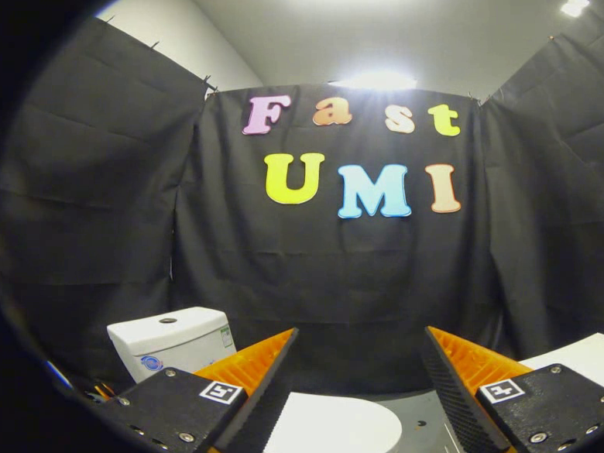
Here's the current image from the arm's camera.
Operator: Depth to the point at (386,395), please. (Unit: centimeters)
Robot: 94.8 centimeters
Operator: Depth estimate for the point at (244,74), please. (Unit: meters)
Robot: 2.452 meters
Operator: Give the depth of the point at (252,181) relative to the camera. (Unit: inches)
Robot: 50.3 inches
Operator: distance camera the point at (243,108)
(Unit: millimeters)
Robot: 1411 millimeters
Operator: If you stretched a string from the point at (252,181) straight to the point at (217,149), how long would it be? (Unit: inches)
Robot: 13.3 inches
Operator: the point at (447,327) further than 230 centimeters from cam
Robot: no
